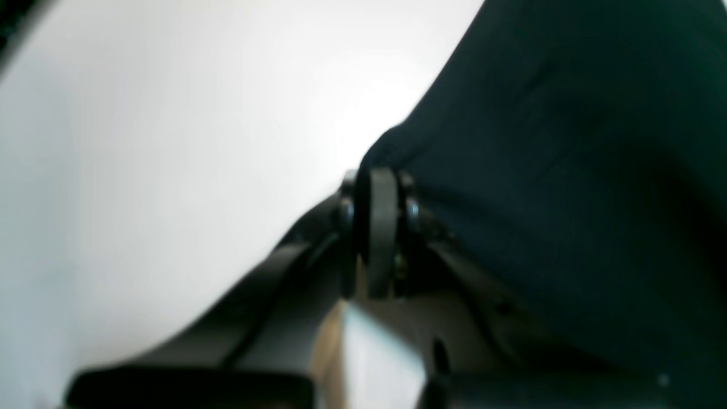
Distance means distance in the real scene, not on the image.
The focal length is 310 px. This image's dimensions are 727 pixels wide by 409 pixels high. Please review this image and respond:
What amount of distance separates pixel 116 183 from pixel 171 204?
30 millimetres

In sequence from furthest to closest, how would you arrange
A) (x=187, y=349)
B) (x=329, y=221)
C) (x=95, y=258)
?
(x=95, y=258) → (x=329, y=221) → (x=187, y=349)

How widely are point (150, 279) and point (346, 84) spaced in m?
0.147

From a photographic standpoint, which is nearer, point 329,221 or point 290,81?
point 329,221

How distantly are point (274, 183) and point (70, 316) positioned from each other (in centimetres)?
11.3

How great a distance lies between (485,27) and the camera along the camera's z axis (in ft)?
0.657

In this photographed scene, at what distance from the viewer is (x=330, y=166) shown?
0.568 ft

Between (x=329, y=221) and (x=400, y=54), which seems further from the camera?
(x=400, y=54)

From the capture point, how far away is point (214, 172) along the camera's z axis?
16.4cm

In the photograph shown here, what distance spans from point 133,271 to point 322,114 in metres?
0.126

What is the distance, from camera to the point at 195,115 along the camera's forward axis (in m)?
0.168

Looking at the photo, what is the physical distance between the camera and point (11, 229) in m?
0.146

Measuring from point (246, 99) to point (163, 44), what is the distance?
56 millimetres

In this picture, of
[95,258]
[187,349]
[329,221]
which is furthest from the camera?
[95,258]

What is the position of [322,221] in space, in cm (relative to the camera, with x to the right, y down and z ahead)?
(-1.4, 0.4, 9.1)

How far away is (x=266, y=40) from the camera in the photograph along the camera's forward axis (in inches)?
7.17

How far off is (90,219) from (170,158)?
0.157 ft

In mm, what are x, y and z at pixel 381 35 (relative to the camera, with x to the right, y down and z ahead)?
(7, -108, 193)

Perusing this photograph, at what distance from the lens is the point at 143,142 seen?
162 mm

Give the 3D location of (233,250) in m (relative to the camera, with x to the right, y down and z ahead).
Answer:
(-0.070, 0.022, 0.158)

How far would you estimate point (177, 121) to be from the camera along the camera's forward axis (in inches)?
6.55

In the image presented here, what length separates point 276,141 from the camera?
0.563ft
